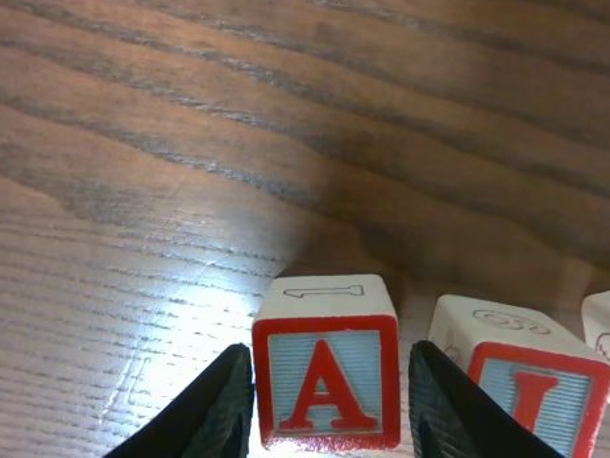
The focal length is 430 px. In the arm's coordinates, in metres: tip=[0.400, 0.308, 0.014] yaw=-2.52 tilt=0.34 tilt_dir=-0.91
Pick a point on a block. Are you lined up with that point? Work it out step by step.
Block: pixel (324, 325)
Spot straight below the gripper: (324, 375)
Gap right in the picture ≈ 0.000 m
Gap up in the picture ≈ 0.014 m
Picture right, in the arm's axes = (cos(yaw), sin(yaw)) = (cos(-2.52), sin(-2.52)) = (-0.813, -0.582)
Picture up, in the arm's axes = (-sin(yaw), cos(yaw)) = (0.582, -0.813)
Move = gap right × picture right + gap up × picture up = 0.000 × (-0.813, -0.582) + 0.014 × (0.582, -0.813) = (0.008, -0.011) m
Target = tip + move = (0.400, 0.308) + (0.008, -0.011) = (0.408, 0.297) m
Distance to move = √(0.008² + (-0.011)²) = 0.014 m
Lined up (within 0.02 m)? 0.014 < 0.02, so yes
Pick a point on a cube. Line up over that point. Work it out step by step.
Cube: pixel (538, 371)
Spot straight below the gripper: (324, 375)
Gap right in the picture ≈ 0.043 m
Gap up in the picture ≈ 0.006 m
Picture right, in the arm's axes = (cos(yaw), sin(yaw)) = (cos(-2.52), sin(-2.52)) = (-0.813, -0.582)
Picture up, in the arm's axes = (-sin(yaw), cos(yaw)) = (0.582, -0.813)
Move = gap right × picture right + gap up × picture up = 0.043 × (-0.813, -0.582) + 0.006 × (0.582, -0.813) = (-0.031, -0.030) m
Target = tip + move = (0.400, 0.308) + (-0.031, -0.030) = (0.369, 0.278) m
Distance to move = √((-0.031)² + (-0.030)²) = 0.043 m
Lined up before moving (within 0.02 m)? 0.043 ≥ 0.02, so no
